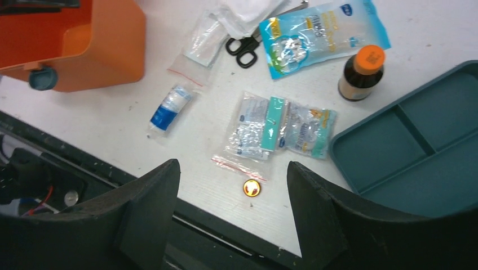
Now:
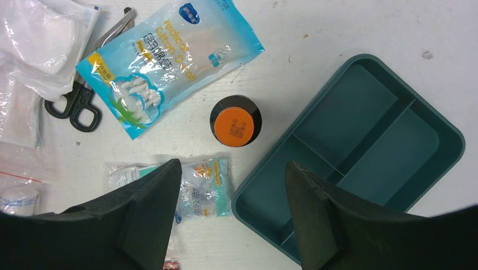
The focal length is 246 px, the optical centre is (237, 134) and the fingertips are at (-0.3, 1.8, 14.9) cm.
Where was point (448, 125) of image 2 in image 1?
out of view
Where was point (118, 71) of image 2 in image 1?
[285, 31]
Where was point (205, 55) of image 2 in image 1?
[347, 37]
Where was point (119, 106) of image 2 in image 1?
[273, 55]
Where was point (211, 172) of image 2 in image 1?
[321, 116]
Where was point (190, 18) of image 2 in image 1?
[346, 12]
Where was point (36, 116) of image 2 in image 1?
[217, 49]
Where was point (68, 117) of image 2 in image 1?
[235, 55]
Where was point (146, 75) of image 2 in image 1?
[302, 38]
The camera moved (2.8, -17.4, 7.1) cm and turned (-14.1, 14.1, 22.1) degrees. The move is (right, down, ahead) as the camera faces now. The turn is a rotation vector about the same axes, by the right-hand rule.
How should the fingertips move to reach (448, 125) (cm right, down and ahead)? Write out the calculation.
Match in image 1: out of view, so can't triangulate
Depth by eye ≈ 24.2 cm
Right of the camera ≈ 21.2 cm
Down from the camera ≈ -0.9 cm
From the fingertips = (right, down, depth) − fingertips = (21.2, -0.9, 24.2) − (-0.3, 1.8, 14.9) = (21.5, -2.7, 9.3) cm
Between the fingers? no
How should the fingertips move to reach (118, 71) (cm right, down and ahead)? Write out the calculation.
Match in image 1: (285, 31)
Lens distortion: small
Corrected for the turn = (285, 31) rotated by (14.1, -14.1, -22.1) degrees = (166, -50)
Shift in y = -50 − 71 = -121 px
Pixels from centre = -50 − 134 = -184 px
Depth = (focal length × move down − pixels from centre × move ahead) / shift = (246 × (-17.4) − (-184) × 7.1) / (-121) = (-4280.4 − (-1306.4)) / (-121) = -2974 / (-121) = 24.6 cm
Right of the camera ≈ -12.0 cm
Down from the camera ≈ -6.3 cm
From the fingertips = (right, down, depth) − fingertips = (-12.0, -6.3, 24.6) − (-0.3, 1.8, 14.9) = (-11.7, -8.1, 9.7) cm
Between the fingers? no
